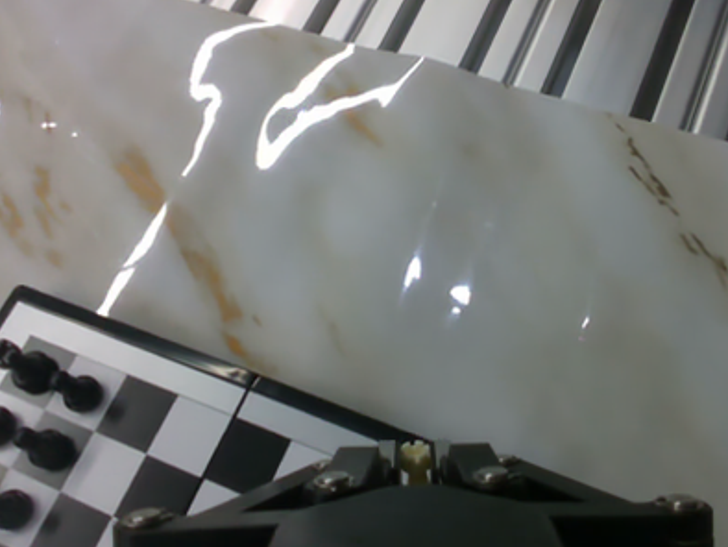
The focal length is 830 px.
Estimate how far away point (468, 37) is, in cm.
38.6
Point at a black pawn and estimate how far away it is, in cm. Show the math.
Location: (50, 451)
Edge pixels: (18, 434), (72, 461)
Span in pixels = sqrt((72 - 18)^2 + (461 - 434)^2) = 60 px
Actual span ≈ 2.2 cm
Depth = focal length * actual span / span in pixels = 830 * 2.2 / 60 = 30.4 cm
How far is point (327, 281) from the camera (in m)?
0.33
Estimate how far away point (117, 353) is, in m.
0.31
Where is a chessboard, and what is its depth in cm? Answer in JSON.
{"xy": [194, 429], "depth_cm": 29.5}
